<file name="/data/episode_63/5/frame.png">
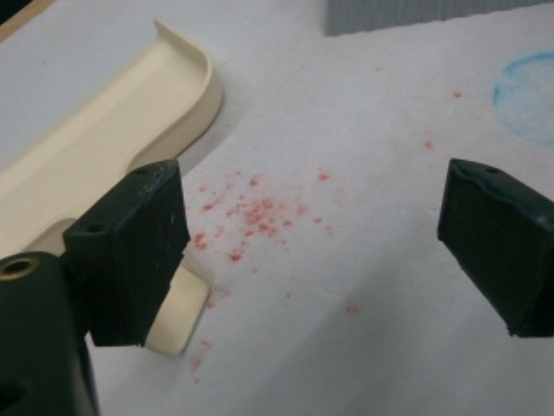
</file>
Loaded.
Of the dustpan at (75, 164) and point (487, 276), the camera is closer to point (487, 276).
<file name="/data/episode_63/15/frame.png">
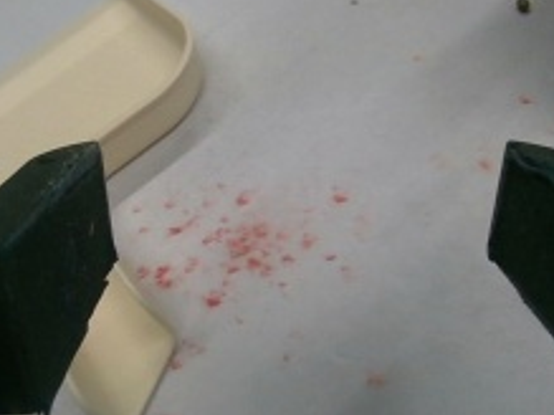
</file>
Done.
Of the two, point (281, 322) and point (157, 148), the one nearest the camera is point (281, 322).
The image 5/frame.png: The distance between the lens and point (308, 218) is 155 mm.
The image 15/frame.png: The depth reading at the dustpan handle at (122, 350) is 152 mm.
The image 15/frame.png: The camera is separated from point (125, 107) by 222 mm.
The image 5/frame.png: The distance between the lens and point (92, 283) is 76 mm.
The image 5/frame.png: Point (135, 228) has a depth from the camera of 81 mm.
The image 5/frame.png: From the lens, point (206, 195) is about 179 mm away.
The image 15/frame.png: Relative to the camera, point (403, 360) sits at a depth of 143 mm.
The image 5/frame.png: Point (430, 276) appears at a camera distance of 128 mm.
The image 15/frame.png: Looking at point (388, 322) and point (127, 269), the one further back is point (127, 269).
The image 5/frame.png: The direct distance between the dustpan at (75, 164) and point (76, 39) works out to 136 mm.
